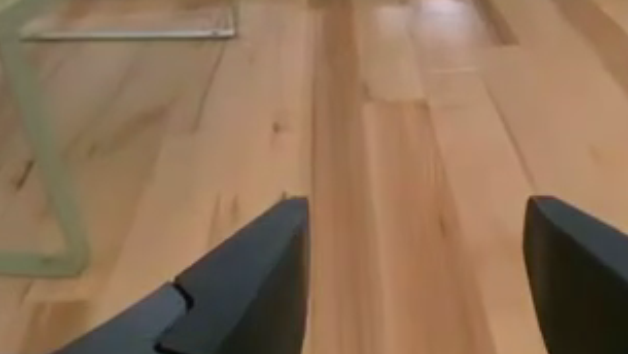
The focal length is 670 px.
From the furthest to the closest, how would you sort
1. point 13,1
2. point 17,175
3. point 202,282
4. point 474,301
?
point 17,175 → point 474,301 → point 13,1 → point 202,282

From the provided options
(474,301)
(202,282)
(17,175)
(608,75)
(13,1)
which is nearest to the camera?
(202,282)

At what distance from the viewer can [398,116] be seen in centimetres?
45.7

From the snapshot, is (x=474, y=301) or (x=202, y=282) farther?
(x=474, y=301)

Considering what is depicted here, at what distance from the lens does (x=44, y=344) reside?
31.6 centimetres

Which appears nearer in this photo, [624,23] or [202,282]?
[202,282]

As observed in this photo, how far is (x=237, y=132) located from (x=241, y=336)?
396mm

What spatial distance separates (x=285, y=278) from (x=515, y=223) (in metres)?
0.290

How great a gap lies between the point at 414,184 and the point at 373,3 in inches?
12.30

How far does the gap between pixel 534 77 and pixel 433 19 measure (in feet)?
0.467

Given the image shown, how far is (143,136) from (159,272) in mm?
145

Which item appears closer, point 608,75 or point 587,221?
point 587,221

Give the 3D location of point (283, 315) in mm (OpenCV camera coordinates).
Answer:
(-4, 17, 87)

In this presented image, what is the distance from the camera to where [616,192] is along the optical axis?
0.367m

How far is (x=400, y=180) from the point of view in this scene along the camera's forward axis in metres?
0.396

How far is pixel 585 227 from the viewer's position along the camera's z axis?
9.1 centimetres

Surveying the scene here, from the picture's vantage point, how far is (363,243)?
0.352 meters

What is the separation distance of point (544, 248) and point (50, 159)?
0.270m

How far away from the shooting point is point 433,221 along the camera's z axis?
1.188ft

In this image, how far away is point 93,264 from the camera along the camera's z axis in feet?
1.179

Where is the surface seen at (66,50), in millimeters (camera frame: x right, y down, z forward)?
(-221, -115, 606)

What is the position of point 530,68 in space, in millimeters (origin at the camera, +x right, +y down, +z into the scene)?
(168, -83, 500)

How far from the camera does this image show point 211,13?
0.655m
